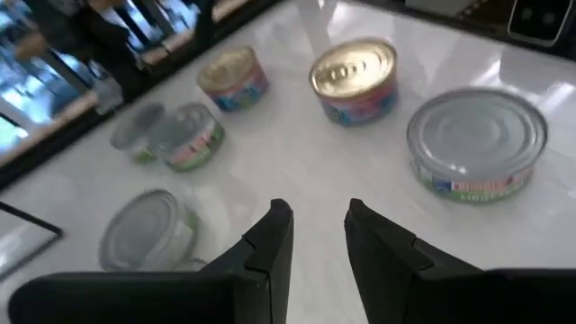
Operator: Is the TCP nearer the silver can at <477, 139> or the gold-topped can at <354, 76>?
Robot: silver can
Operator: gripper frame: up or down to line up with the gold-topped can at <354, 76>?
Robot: up
